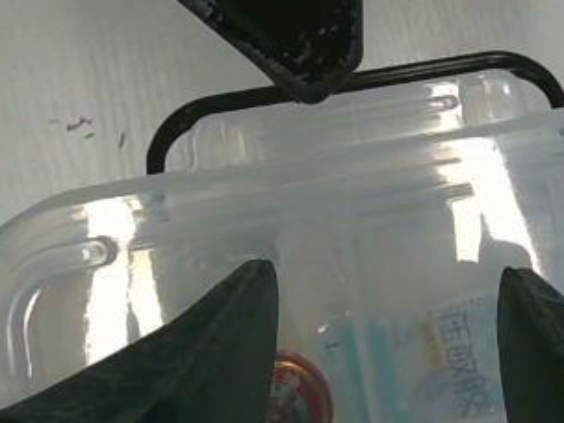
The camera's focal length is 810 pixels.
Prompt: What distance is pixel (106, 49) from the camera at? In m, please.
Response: 0.293 metres.

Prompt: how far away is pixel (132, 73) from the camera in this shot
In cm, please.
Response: 29.2 centimetres.

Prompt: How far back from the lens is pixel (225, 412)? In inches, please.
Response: 4.3 inches.

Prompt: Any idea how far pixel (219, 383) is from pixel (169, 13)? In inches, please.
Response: 8.2 inches.

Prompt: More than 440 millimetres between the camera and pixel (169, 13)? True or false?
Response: False.

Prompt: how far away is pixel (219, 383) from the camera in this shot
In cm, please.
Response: 10.5 centimetres.

